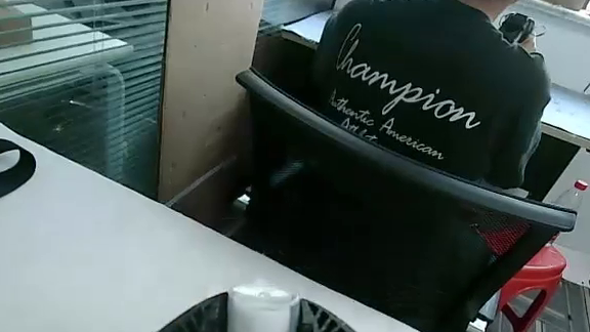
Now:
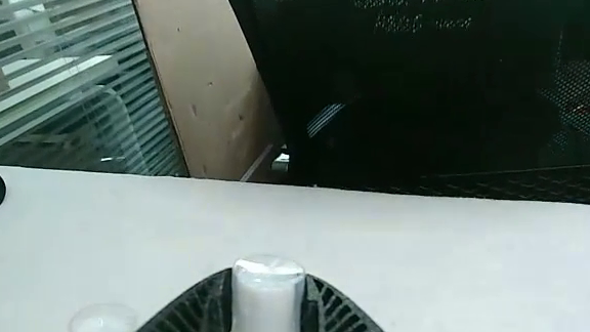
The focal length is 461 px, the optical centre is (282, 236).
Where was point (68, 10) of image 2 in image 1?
out of view
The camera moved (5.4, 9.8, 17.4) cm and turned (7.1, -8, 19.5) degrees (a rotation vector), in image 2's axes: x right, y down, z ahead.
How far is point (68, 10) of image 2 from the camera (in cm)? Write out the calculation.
Same point in image 1: out of view, so can't triangulate
Estimated depth: about 91.1 cm
